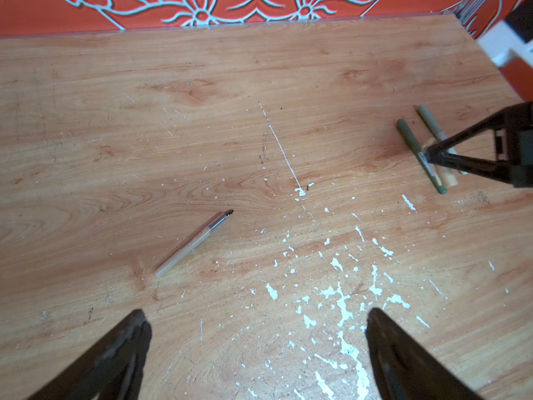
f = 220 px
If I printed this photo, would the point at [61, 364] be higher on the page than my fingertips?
no

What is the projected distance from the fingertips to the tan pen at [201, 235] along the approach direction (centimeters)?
approx. 17.4 centimeters

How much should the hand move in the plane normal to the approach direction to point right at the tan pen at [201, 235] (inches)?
2.6 inches to the left, 3.5 inches down

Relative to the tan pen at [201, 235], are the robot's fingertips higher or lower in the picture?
lower

